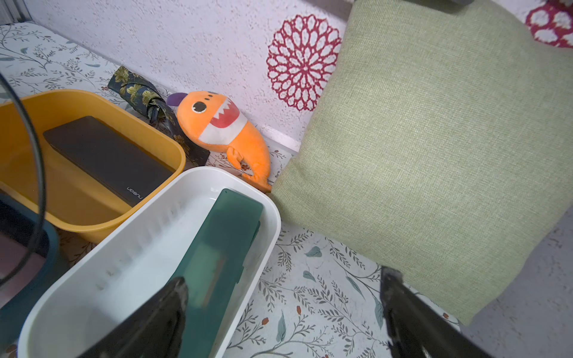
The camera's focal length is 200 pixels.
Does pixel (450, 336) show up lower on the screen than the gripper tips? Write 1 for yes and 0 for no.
1
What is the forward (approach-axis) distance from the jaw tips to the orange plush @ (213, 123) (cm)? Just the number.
29.5
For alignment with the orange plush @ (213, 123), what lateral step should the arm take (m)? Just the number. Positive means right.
-0.129
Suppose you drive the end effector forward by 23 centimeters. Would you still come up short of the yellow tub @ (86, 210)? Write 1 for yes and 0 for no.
0
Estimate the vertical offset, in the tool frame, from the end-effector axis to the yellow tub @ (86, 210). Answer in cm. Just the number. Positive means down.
7.8
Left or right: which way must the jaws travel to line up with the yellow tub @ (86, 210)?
left
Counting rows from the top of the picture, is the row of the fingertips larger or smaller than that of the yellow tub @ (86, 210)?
larger
